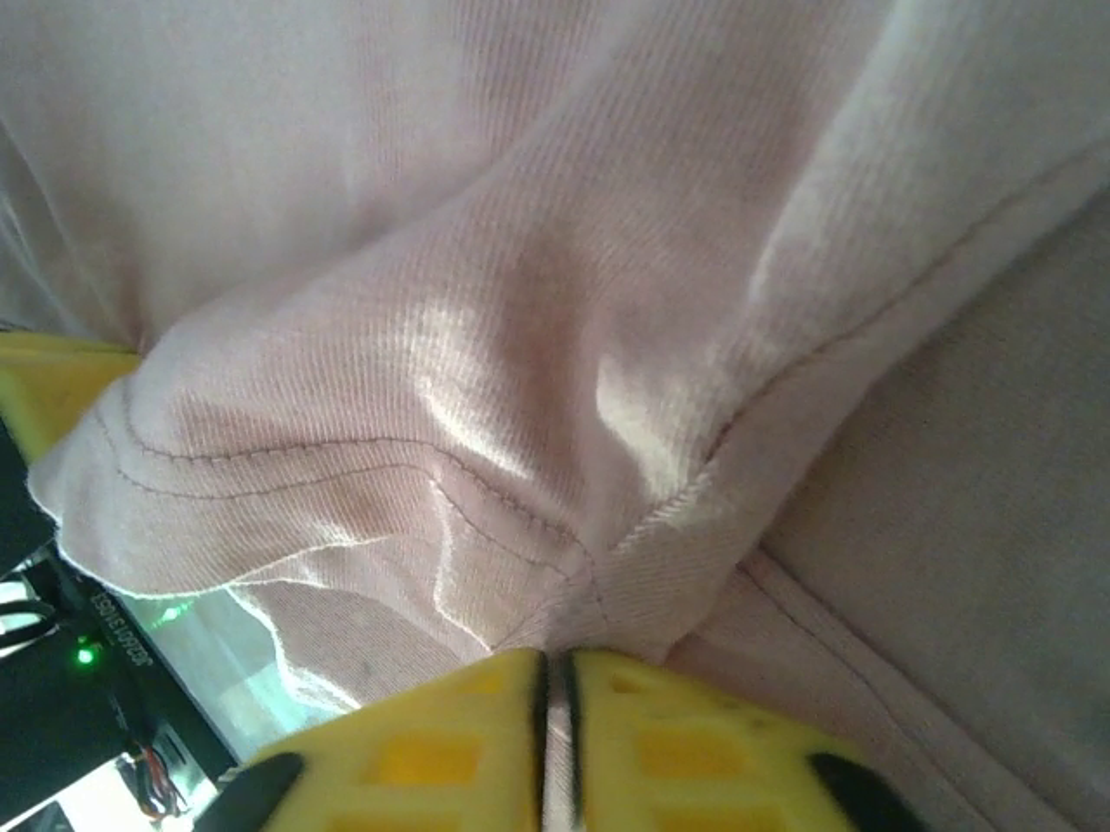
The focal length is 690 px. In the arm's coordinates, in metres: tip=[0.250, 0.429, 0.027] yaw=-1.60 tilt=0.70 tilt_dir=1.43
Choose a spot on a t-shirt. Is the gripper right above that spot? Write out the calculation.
T-shirt: at (521, 312)
Where the gripper would land: (602, 643)
Error right in the picture ~ -0.005 m
Error up in the picture ~ 0.050 m
Picture right, in the arm's axes = (cos(yaw), sin(yaw)) = (cos(-1.60), sin(-1.60)) = (-0.029, -1.000)
Picture up, in the arm's axes = (-sin(yaw), cos(yaw)) = (1.000, -0.029)
Move = error right * picture right + error up * picture up = -0.005 * (-0.029, -1.000) + 0.050 * (1.000, -0.029) = (0.050, 0.004) m
Target = tip + move = (0.250, 0.429) + (0.050, 0.004) = (0.300, 0.433) m
Distance to move = sqrt(0.050**2 + 0.004**2) = 0.050 m
Lined up (within 0.02 m)? 0.050 >= 0.02, so no
